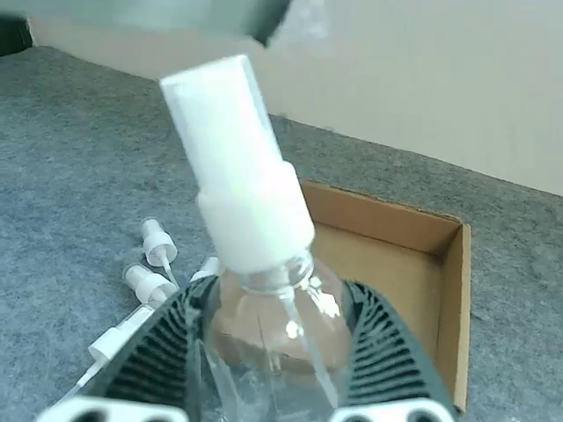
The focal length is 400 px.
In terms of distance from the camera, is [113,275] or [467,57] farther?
[467,57]

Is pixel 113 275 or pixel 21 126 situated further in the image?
pixel 21 126

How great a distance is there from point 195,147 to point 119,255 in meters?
0.265

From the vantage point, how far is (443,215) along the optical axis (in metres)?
0.313

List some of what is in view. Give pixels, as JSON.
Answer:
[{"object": "clear bottle", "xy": [273, 338]}]

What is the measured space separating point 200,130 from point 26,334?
0.834 feet

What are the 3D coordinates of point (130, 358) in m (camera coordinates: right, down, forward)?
(-0.034, 0.031, 0.085)

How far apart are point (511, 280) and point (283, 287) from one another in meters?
0.291

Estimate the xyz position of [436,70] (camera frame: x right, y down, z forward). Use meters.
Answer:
(0.147, -0.143, 0.404)

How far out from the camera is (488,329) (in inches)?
11.16

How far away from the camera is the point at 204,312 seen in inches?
4.10

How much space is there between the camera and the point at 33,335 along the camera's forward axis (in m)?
0.259

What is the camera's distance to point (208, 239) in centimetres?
33.6

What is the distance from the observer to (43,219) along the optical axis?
0.343 m

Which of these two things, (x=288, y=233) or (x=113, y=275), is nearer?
(x=288, y=233)

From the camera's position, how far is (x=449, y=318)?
26.0 cm

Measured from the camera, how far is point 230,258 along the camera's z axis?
0.091 meters

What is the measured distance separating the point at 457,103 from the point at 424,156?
0.227 ft
